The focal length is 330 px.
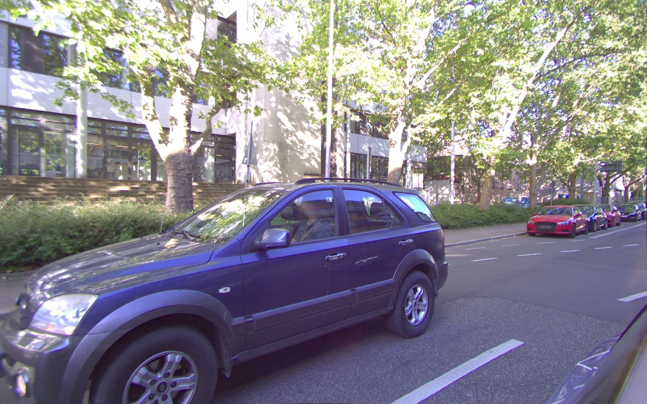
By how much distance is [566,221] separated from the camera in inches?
576

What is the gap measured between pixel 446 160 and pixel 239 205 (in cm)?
5108

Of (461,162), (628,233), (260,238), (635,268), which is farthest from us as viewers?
(461,162)

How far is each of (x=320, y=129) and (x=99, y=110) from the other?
12.2m

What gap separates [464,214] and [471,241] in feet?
16.4

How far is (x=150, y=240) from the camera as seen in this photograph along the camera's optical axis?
276 centimetres

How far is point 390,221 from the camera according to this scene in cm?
389

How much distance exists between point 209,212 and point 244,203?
47 centimetres

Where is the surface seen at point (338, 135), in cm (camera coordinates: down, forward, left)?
(-396, 2207, -125)

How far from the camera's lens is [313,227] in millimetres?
3438

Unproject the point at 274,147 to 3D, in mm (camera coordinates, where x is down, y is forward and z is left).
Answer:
(-2799, 19107, 2526)

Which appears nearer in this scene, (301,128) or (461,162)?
(301,128)

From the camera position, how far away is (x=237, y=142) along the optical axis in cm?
2071

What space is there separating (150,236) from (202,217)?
1.66 feet

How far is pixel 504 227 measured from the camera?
705 inches

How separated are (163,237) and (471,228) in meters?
16.8

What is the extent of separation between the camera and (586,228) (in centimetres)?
1584

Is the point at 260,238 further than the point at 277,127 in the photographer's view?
No

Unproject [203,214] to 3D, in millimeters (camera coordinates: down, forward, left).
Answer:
(160, 3282, 1132)

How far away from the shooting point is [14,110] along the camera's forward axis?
19.1 meters

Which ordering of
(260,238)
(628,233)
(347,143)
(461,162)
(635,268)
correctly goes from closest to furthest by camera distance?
1. (260,238)
2. (635,268)
3. (628,233)
4. (347,143)
5. (461,162)

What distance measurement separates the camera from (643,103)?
24.0m
